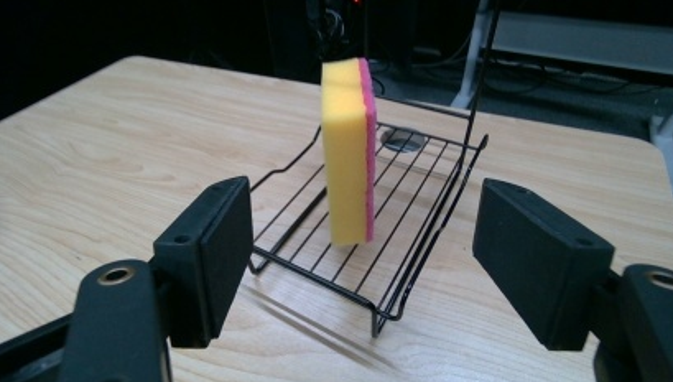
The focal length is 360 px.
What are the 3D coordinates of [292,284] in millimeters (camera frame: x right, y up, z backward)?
(-35, -73, -282)

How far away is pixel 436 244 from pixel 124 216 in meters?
0.299

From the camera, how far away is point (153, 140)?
44.6 centimetres

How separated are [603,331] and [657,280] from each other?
1.3 centimetres

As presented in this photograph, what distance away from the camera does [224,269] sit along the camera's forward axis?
0.079 meters

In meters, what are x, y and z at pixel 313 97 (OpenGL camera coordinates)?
(-0.032, 0.128, -0.493)

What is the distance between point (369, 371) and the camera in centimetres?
23.0

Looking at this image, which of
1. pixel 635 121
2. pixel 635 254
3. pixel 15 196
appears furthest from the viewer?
pixel 635 121

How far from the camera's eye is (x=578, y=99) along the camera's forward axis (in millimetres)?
1592

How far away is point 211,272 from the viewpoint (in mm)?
72

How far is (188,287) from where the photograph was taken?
6.9 cm

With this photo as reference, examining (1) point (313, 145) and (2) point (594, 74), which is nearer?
(1) point (313, 145)

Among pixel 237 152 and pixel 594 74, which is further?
pixel 594 74

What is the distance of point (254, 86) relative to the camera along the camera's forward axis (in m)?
0.531

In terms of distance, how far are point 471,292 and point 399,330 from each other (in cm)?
6.2

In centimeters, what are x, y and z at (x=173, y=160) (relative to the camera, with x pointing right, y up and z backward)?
(-18.9, 3.5, -41.2)

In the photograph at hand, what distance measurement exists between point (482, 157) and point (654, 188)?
0.149 meters

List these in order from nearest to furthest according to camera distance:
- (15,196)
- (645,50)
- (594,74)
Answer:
(15,196), (645,50), (594,74)

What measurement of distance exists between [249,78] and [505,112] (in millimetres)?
1344

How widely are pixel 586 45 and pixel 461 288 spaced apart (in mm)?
1477

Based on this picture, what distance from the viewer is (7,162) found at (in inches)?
17.28

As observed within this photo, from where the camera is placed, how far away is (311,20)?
64.22 inches

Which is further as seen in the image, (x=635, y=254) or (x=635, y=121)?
(x=635, y=121)
